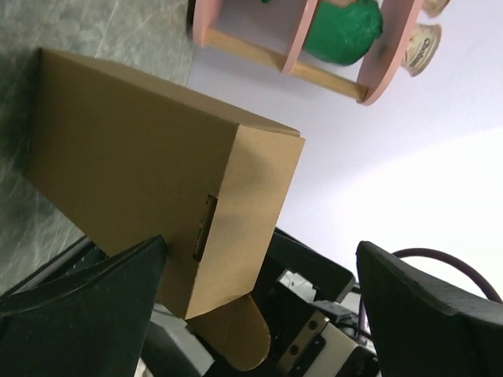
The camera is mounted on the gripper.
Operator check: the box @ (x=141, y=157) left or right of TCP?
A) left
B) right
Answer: A
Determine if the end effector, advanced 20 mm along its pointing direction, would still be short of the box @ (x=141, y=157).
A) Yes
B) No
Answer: A
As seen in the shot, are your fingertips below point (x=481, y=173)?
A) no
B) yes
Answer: B
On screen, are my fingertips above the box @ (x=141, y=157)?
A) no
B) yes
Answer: A
